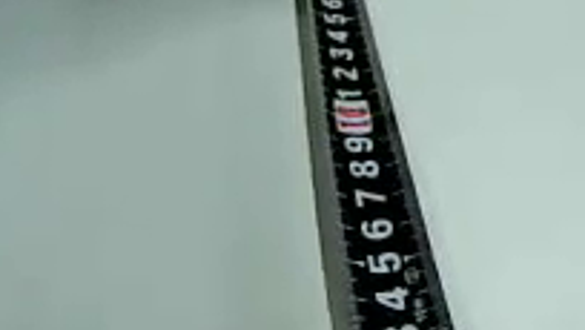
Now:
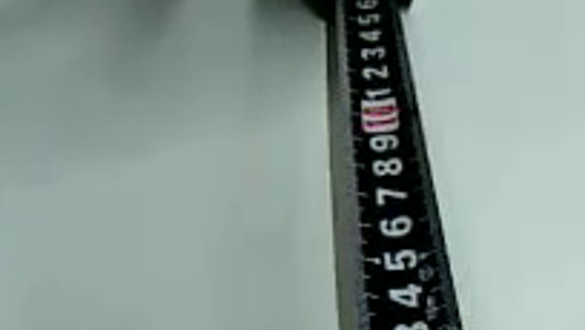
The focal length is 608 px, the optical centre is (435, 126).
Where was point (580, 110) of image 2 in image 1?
[506, 9]
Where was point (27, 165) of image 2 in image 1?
[22, 87]
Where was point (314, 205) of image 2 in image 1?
[273, 91]
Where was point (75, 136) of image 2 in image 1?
[66, 60]
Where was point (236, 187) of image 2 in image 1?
[207, 83]
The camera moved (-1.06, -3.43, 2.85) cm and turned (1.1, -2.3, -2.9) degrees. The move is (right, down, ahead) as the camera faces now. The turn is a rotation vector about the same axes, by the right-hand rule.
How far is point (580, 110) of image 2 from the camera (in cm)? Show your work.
Same point in image 1: (506, 9)
Lens distortion: small
With the camera's turn undone = (506, 9) rotated by (-1.1, 2.3, 2.9) degrees = (536, 25)
Parallax in y = 25 - 110 = -85 px
Pixels from centre = 25 - 126 = -101 px
Depth = (focal length * move down - pixels from centre * move ahead) / parallax = (608 * (-3.43) - (-101) * 2.85) / (-85) = (-2085.44 - (-287.85)) / (-85) = -1797.59 / (-85) = 21.1 cm
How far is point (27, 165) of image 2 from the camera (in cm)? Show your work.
Same point in image 1: (22, 87)
Lens distortion: too large to triangulate
Depth by eye: about 18.5 cm
